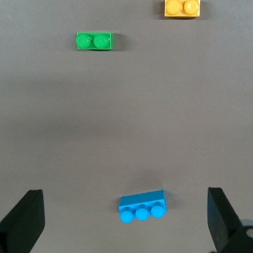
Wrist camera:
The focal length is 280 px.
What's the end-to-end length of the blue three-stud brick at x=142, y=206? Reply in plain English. I make the blue three-stud brick at x=142, y=206 about 98 mm.
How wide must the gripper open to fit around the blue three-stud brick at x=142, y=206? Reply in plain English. It measures about 54 mm.
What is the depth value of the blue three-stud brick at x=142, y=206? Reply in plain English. It's about 552 mm away.
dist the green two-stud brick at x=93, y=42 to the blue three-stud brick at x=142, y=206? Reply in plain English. My estimate is 334 mm.
